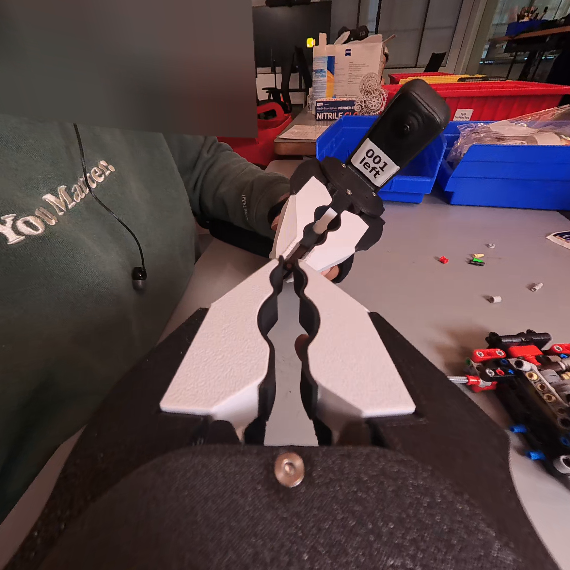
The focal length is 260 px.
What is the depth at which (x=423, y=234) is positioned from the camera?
39.8 cm

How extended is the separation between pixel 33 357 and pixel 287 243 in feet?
0.58

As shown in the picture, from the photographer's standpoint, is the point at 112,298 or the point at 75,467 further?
the point at 112,298

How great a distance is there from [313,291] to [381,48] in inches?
49.61

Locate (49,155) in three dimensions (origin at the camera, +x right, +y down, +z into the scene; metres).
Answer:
(-0.169, -0.093, 0.193)

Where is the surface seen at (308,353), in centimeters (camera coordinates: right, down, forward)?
(0.7, 2.0, 7.9)

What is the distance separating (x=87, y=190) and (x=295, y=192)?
168 millimetres

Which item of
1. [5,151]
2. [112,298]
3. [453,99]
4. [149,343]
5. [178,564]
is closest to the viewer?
[178,564]

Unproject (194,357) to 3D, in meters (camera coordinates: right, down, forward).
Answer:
(-0.026, 0.021, 0.077)

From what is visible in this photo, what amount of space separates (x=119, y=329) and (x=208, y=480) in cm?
21.8

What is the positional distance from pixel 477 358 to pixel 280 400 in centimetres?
15.9

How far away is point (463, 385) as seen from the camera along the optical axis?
213 millimetres

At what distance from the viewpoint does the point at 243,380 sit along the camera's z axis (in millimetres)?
71

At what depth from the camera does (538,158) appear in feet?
1.26

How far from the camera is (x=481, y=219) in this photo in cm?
42.7

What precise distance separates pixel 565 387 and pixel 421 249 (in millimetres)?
227

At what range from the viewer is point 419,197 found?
467 millimetres

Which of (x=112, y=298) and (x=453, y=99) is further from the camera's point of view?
(x=453, y=99)

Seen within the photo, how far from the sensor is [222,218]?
42.0cm

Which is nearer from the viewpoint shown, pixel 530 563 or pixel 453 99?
pixel 530 563

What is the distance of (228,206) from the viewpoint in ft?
1.29

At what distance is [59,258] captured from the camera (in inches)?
7.36

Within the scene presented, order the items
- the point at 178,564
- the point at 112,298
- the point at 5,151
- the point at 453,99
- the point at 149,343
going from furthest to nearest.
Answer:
the point at 453,99
the point at 149,343
the point at 112,298
the point at 5,151
the point at 178,564
